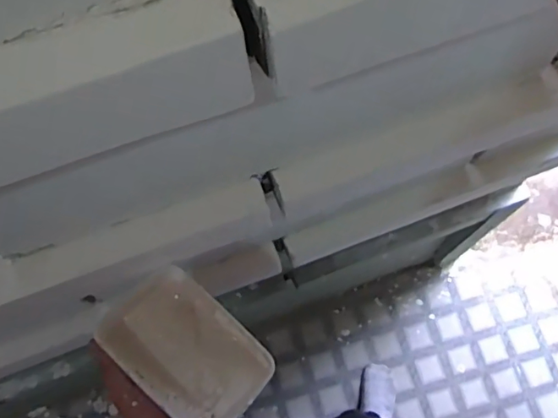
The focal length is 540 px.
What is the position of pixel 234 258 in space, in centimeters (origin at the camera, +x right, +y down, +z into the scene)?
(-6.8, 7.6, 82.0)

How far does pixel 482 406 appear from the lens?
148.0 centimetres

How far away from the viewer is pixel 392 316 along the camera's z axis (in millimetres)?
1570

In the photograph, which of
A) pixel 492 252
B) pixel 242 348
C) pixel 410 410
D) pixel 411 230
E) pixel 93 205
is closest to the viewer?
pixel 93 205

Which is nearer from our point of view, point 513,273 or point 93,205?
point 93,205

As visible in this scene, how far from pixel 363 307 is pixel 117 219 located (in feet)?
3.794

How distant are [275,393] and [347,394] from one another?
0.203 meters

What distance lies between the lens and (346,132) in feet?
1.793

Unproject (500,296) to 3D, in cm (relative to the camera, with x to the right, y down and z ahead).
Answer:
(66.9, 26.5, 159.4)

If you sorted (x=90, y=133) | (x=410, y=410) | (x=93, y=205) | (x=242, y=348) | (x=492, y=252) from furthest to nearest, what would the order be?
(x=492, y=252) → (x=410, y=410) → (x=242, y=348) → (x=93, y=205) → (x=90, y=133)

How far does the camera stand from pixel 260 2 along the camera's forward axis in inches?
12.03

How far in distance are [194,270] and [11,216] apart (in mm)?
341

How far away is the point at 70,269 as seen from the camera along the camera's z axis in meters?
0.532

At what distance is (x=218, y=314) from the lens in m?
0.584

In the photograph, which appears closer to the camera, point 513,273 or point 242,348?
point 242,348

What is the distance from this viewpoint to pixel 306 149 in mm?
550

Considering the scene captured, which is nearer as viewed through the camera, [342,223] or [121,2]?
[121,2]

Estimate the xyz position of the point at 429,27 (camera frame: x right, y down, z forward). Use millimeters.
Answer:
(101, -121, 359)

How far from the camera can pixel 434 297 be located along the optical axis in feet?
5.223

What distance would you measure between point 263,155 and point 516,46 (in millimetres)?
261

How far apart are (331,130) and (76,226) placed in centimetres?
27.1

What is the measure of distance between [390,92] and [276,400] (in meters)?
1.156

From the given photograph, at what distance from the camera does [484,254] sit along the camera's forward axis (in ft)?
5.378
